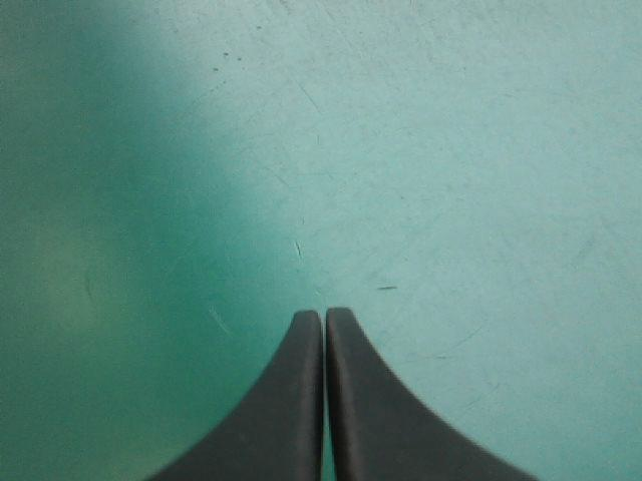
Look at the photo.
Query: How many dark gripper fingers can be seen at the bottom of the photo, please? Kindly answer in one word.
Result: Two
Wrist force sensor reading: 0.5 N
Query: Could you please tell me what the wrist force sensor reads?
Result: It reads 0.5 N.
Query: At what distance from the camera does the bare teal-green cover at (451, 149) appear? Use centimetres. Digits only.
Result: 27.8
Query: Find the real distance, not the image one, between the bare teal-green cover at (451, 149) and the spot at pixel (239, 288). Use centimetres. Digits only.
Result: 13.9
Query: What is the direct line distance between the spot at pixel (201, 141) and the spot at pixel (265, 28)? Use centimetres. Digits only.
Result: 9.3
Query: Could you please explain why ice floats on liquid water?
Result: Ice floats because water expands as it freezes, making ice less dense than liquid water.
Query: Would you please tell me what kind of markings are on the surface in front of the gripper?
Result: It has scattered thin scratches and small dark scuff marks.
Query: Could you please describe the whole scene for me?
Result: The view is filled by a plain teal-green surface, which is darker on the left and paler on the right. It has some scattered scuffs and scratches. Two dark, pointed gripper fingers reach in from the bottom edge, and nothing is held between them.
Query: which one is more distant the spot at pixel (239, 288) or the spot at pixel (295, 367)
Result: spot at pixel (239, 288)
